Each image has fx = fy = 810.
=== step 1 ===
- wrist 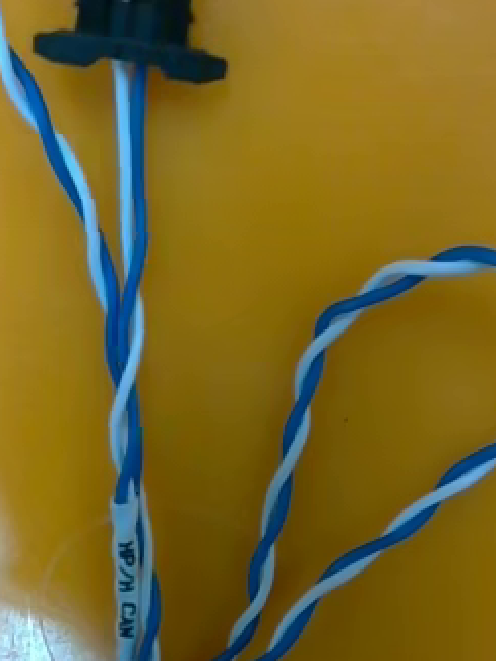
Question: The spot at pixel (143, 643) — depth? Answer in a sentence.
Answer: In this image, the depth of the spot at pixel (143, 643) is roughly 3.4 in.

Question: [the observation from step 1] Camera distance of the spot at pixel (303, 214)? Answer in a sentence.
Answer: The image puts the spot at pixel (303, 214) at a depth of 3.0 in.

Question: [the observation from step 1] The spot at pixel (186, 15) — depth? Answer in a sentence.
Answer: The spot at pixel (186, 15) has a depth from the camera of 2.6 in.

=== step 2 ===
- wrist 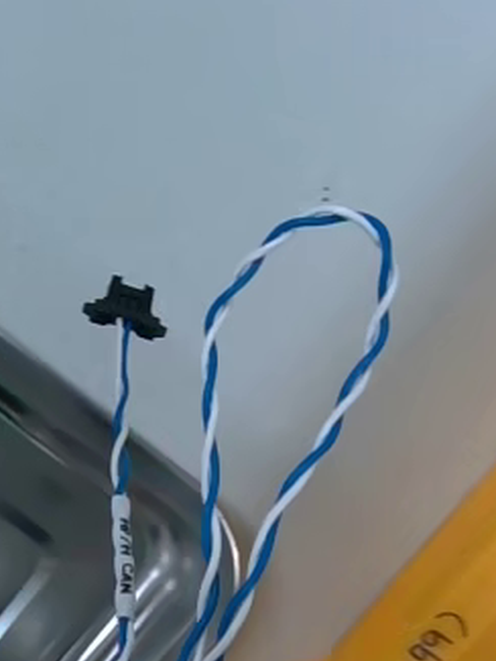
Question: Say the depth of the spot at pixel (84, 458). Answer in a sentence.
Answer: The spot at pixel (84, 458) appears at a camera distance of 10.5 in.

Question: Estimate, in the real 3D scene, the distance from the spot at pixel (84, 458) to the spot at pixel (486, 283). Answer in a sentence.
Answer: The vector from the spot at pixel (84, 458) to the spot at pixel (486, 283) has a length of 5.7 in.

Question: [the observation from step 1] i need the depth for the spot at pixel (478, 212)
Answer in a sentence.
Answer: The range from the camera to the spot at pixel (478, 212) is 2.9 in.

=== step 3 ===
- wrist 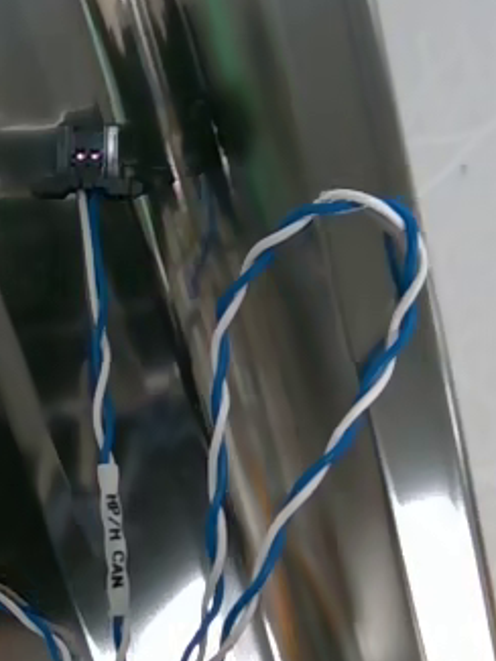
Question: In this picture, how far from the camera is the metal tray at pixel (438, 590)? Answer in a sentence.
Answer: The camera's distance to the metal tray at pixel (438, 590) comes out to 4.2 in.

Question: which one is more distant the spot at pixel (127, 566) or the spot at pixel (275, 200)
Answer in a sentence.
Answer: Checking the spot at pixel (127, 566) against the spot at pixel (275, 200), the farther from the camera turns out to be the spot at pixel (127, 566).

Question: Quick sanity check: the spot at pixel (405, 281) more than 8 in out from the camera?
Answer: No

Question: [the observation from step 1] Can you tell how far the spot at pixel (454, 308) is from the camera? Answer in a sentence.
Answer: The distance between the lens and the spot at pixel (454, 308) is 3.1 in.

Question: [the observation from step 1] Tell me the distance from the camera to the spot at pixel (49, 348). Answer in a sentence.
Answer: Looking through the camera, the spot at pixel (49, 348) is about 3.2 in away.

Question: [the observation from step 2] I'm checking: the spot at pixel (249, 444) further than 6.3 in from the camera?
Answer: Yes

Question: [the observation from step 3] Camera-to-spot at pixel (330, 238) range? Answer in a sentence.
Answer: The distance between the lens and the spot at pixel (330, 238) is 3.9 in.

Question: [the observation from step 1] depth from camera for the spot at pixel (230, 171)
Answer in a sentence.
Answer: The spot at pixel (230, 171) sits 3.0 in from the camera.

